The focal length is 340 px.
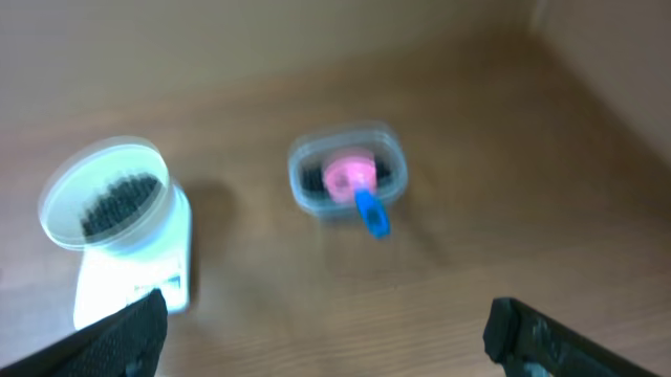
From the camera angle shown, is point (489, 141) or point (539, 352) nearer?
point (539, 352)

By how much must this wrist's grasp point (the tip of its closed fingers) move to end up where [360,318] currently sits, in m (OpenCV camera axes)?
(0.036, 0.131, 0.336)

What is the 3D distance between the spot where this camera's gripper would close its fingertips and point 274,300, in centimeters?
38.6

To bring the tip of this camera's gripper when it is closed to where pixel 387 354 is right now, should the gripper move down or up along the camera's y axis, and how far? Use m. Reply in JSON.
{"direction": "down", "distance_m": 0.164}

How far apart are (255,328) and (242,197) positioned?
21.1cm

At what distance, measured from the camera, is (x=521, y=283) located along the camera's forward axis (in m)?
0.435

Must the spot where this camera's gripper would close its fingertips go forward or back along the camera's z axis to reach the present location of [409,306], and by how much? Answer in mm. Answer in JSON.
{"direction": "forward", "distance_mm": 338}

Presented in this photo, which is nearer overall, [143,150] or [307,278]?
[307,278]

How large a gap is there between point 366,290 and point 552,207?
29.8cm

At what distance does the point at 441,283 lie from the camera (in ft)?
1.463

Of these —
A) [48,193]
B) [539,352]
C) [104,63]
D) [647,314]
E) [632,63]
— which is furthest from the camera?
[104,63]

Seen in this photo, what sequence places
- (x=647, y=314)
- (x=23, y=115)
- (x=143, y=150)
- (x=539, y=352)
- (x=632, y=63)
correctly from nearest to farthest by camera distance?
(x=539, y=352)
(x=647, y=314)
(x=143, y=150)
(x=632, y=63)
(x=23, y=115)

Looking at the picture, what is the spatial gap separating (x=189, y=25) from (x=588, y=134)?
72.9cm

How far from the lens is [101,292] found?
0.463 meters

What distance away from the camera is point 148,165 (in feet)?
1.718

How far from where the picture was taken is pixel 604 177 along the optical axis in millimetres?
513

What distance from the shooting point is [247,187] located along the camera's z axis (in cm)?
56.8

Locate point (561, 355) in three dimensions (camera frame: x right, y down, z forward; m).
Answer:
(0.047, 0.034, 0.069)

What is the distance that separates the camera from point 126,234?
42.0 centimetres

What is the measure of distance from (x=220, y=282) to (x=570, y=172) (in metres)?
0.553

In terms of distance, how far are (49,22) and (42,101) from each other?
186 mm

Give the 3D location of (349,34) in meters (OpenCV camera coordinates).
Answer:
(0.037, -0.319, 0.702)

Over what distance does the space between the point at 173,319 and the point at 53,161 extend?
1.456ft

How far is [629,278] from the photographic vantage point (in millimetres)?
426

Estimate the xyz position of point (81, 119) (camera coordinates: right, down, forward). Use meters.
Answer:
(-0.534, -0.145, 0.717)

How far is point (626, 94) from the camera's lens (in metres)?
0.583

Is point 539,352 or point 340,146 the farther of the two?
point 340,146
